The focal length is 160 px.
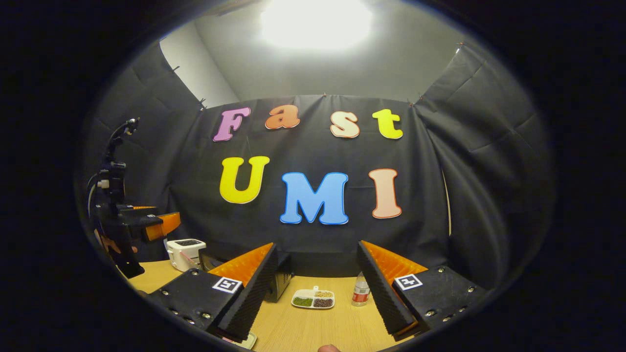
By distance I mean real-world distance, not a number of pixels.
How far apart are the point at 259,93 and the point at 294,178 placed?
2.42 meters

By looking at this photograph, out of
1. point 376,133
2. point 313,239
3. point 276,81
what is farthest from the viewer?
point 276,81

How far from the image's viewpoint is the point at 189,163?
868 mm

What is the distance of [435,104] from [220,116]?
160.5 cm

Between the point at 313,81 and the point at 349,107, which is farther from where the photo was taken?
the point at 313,81

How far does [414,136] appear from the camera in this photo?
2.792ft

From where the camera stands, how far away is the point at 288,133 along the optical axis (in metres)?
0.88

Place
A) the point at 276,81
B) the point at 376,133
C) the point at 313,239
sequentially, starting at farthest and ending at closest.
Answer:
the point at 276,81 > the point at 376,133 > the point at 313,239

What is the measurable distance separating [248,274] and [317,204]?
0.66 meters

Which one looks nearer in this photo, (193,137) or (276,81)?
(193,137)

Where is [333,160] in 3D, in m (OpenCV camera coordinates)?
(0.095, -0.110, 0.812)

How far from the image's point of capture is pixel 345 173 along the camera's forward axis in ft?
2.59

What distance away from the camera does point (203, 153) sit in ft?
2.90

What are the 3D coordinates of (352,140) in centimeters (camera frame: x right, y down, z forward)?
(21.2, -25.3, 85.3)

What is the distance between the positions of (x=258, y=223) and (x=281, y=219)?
12.6 cm

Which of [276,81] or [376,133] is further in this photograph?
[276,81]

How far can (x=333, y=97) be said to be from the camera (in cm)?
99.2

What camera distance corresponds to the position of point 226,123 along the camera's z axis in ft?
3.09

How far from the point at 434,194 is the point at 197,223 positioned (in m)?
1.44

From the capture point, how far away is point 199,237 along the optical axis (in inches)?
28.40

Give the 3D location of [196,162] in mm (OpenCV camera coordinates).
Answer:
(-831, -136, 865)

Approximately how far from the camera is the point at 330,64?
1642mm

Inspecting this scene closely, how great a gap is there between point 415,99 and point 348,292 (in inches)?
62.98
